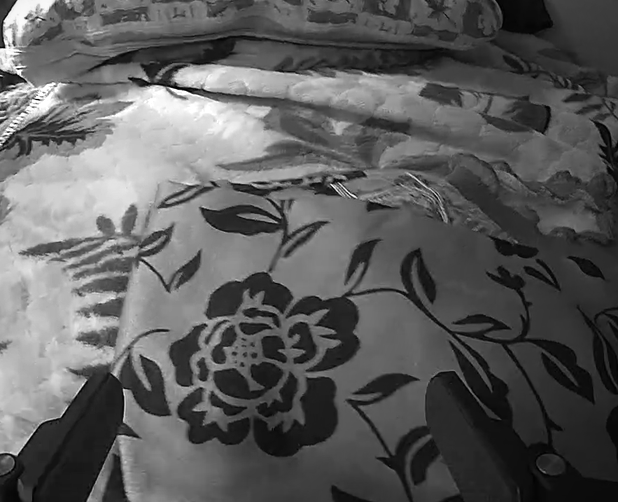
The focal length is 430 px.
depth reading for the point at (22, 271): 8.1 inches
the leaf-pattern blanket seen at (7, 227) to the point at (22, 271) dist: 2.1 inches
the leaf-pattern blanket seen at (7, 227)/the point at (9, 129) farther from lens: the point at (9, 129)
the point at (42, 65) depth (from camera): 13.4 inches
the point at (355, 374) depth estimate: 5.8 inches
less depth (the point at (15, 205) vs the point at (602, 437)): the point at (602, 437)
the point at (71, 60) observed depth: 13.7 inches
